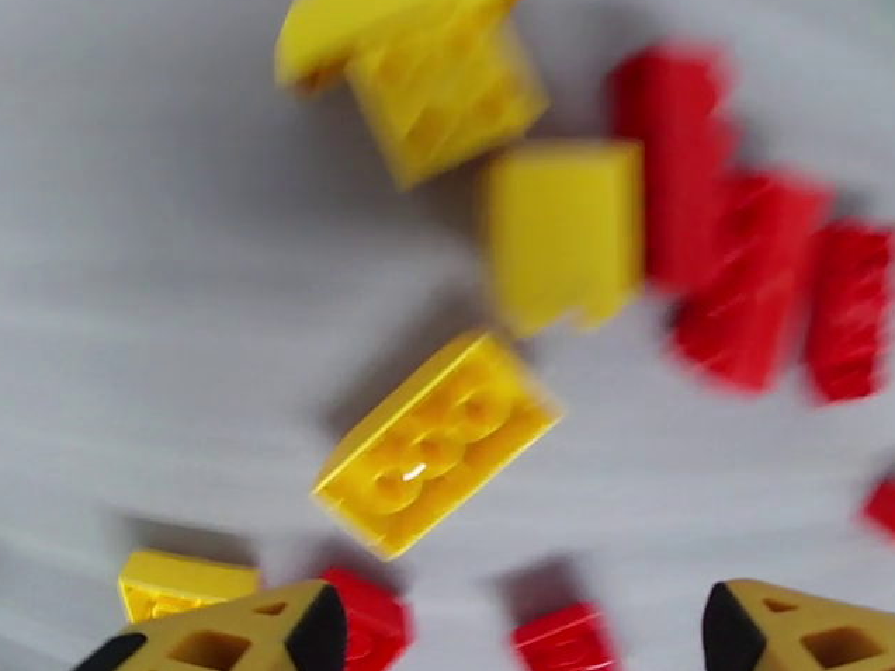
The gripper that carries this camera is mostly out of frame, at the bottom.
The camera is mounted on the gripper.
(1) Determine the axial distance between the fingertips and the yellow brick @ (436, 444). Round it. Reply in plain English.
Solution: Looks like 7 cm.
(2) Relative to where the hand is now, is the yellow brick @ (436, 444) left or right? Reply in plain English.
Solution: left
